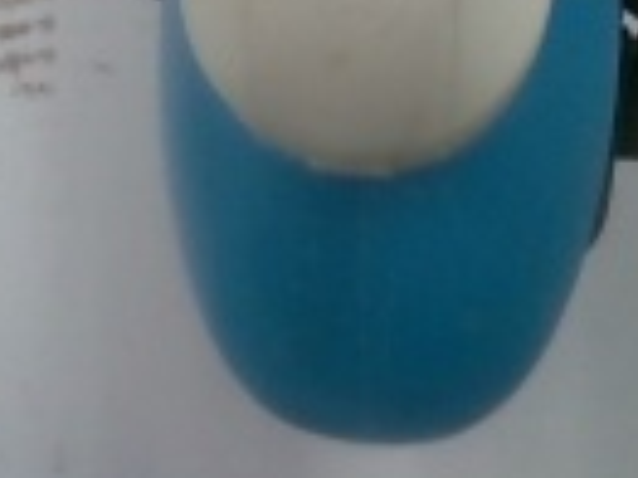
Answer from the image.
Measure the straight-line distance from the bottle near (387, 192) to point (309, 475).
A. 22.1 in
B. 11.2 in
B
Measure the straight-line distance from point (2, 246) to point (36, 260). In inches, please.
0.5 in
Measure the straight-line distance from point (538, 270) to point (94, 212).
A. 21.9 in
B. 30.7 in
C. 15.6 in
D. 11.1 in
D
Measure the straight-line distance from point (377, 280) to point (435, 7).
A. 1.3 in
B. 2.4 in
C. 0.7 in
A
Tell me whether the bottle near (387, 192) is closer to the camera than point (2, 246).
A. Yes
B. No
A
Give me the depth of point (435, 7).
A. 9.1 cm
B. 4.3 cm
A
